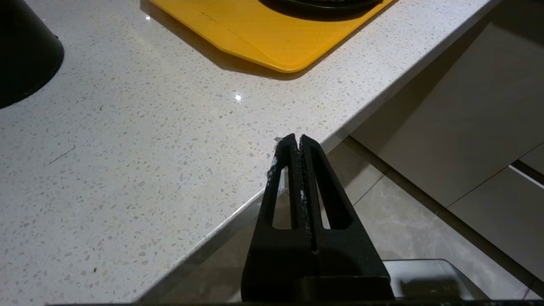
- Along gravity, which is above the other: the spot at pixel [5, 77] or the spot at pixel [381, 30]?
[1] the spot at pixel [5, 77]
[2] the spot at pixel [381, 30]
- 1
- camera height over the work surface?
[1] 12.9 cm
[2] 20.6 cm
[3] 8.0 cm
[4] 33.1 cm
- 2
